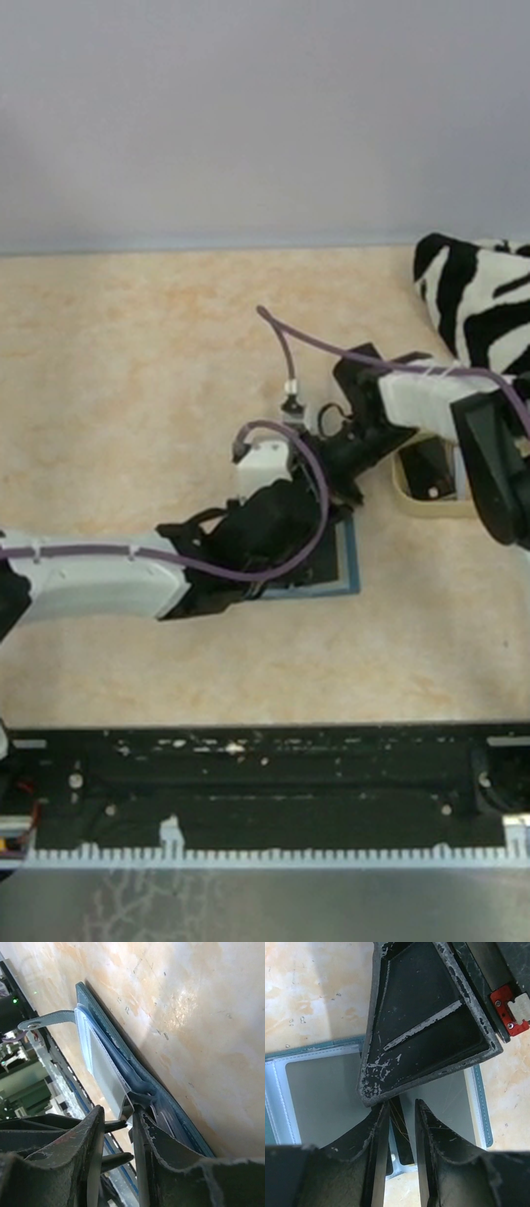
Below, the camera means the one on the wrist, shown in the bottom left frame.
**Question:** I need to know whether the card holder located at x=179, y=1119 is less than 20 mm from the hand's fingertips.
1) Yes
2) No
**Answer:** 2

